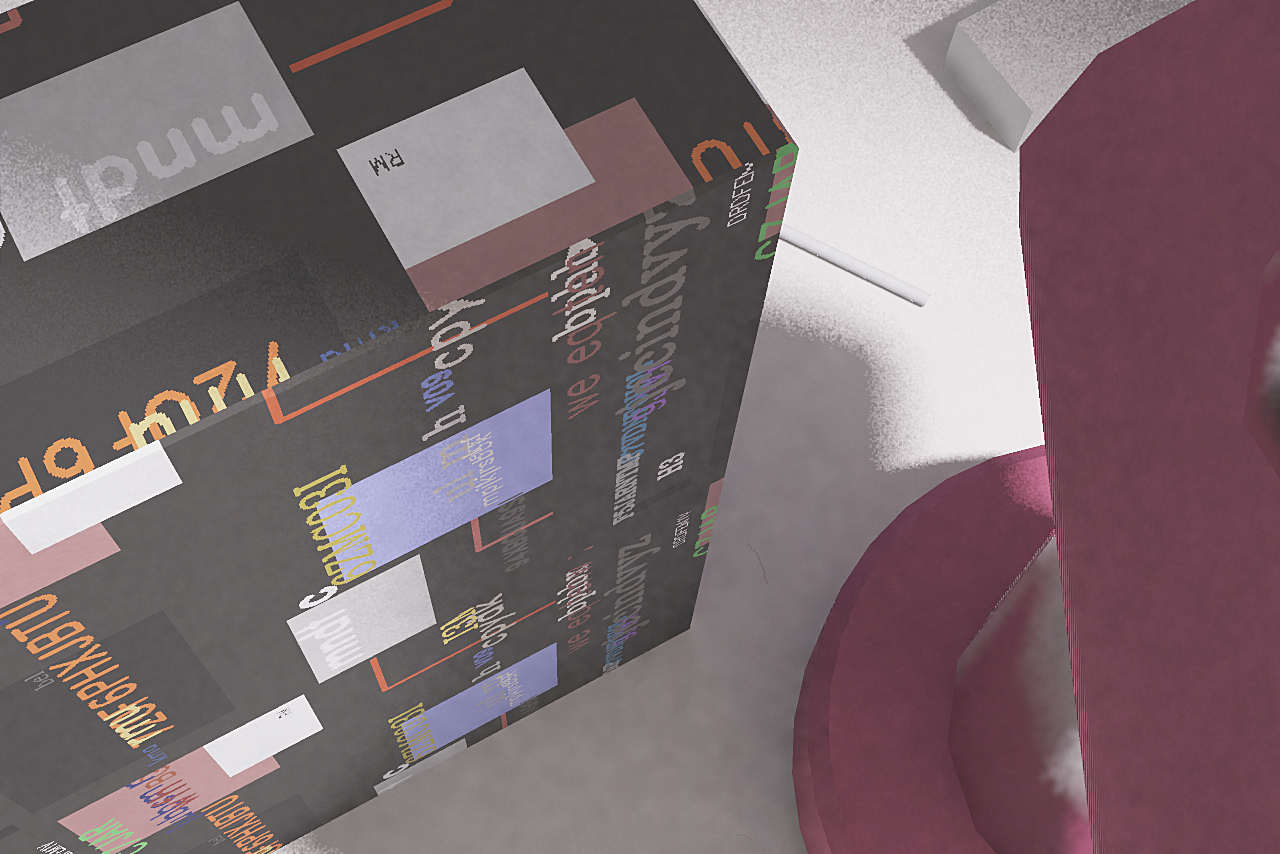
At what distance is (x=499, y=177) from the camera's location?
20.8cm

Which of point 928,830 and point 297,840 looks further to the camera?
point 297,840

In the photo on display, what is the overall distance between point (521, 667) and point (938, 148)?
0.194 m

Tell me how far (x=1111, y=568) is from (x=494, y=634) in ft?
0.455

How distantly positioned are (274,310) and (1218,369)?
113mm

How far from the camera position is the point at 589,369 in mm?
237

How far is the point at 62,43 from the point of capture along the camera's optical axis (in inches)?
8.38

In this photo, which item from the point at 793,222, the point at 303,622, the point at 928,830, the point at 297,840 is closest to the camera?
the point at 303,622

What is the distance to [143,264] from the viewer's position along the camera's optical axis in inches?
7.92

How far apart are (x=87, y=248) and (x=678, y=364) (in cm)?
8.9

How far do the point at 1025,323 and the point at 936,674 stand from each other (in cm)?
11.4

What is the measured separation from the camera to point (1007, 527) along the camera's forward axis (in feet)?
1.248

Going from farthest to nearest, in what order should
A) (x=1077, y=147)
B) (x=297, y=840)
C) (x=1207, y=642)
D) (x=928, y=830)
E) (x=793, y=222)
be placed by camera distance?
1. (x=793, y=222)
2. (x=297, y=840)
3. (x=928, y=830)
4. (x=1077, y=147)
5. (x=1207, y=642)

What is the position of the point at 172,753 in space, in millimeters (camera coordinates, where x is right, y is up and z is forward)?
(-78, -55, 286)

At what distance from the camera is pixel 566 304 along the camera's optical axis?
0.216 m

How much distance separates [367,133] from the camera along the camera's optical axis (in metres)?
0.209

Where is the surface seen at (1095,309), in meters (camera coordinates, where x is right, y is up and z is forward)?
(0.061, 0.016, 0.229)

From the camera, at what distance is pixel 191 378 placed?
196mm

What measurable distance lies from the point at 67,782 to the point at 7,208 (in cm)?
10.8

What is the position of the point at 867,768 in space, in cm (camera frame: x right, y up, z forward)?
(4.8, -7.2, 35.8)

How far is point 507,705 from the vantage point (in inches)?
14.81

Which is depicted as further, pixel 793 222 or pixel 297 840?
pixel 793 222

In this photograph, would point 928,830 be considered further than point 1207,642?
Yes
